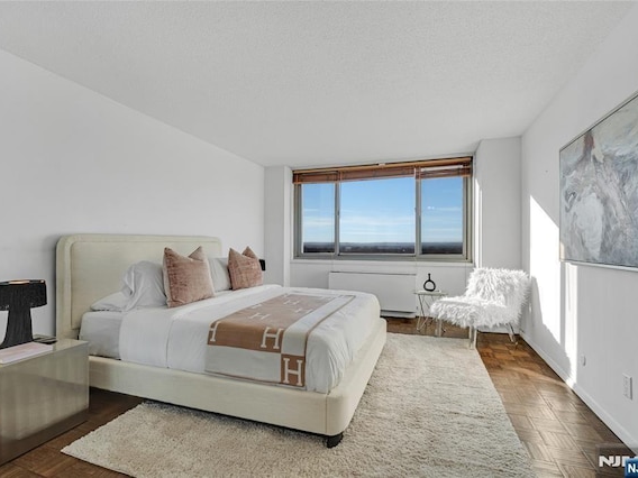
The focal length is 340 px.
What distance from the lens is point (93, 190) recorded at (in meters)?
2.95

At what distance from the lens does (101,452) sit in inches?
71.9

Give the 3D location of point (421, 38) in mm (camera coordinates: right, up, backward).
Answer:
(666, 1306, -2229)

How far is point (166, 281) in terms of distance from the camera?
2757 mm

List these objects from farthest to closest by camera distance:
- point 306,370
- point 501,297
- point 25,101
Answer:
point 501,297
point 25,101
point 306,370

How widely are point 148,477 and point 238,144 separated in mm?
3877

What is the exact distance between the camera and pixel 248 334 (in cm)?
215

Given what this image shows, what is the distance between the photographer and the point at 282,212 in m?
5.92

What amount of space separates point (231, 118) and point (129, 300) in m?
2.11

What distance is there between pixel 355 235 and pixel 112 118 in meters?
4.03

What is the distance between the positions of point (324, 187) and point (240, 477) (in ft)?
16.6

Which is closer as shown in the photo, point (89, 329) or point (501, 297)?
point (89, 329)

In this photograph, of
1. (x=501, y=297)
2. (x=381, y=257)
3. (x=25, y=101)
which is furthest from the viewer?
(x=381, y=257)

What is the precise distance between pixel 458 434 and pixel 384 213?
4.14 metres

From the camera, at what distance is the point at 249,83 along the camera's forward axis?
9.29 ft

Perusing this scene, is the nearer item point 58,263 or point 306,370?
point 306,370

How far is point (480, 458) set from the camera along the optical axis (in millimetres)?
1857

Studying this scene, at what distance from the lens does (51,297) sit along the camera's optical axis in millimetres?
2605

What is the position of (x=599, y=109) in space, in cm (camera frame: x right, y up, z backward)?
(191, 89, -238)

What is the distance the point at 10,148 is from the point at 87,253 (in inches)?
35.4

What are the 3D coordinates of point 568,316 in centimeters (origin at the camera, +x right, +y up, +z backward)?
(205, -64, -286)

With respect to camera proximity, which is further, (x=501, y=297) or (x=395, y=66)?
(x=501, y=297)

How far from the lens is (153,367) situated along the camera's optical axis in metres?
2.33
